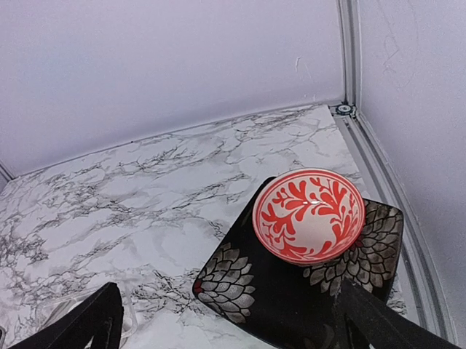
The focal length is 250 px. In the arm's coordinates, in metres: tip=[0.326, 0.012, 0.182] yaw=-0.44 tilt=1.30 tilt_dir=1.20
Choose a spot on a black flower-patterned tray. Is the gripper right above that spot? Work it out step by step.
Black flower-patterned tray: pixel (277, 305)
Spot straight below the gripper: below the image
Offset right in the image ≈ 0.011 m
Offset up in the image ≈ 0.045 m
Image right, in the arm's axes = (cos(yaw), sin(yaw)) = (cos(-0.44), sin(-0.44)) = (0.905, -0.426)
Image up, in the arm's axes = (-sin(yaw), cos(yaw)) = (0.426, 0.905)
Move = offset right * image right + offset up * image up = 0.011 * (0.905, -0.426) + 0.045 * (0.426, 0.905) = (0.029, 0.036) m
Goal = tip + move = (0.326, 0.012) + (0.029, 0.036) = (0.355, 0.048) m
Distance to move = sqrt(0.029^2 + 0.036^2) = 0.046 m
Lined up (within 0.02 m)? 0.046 >= 0.02, so no
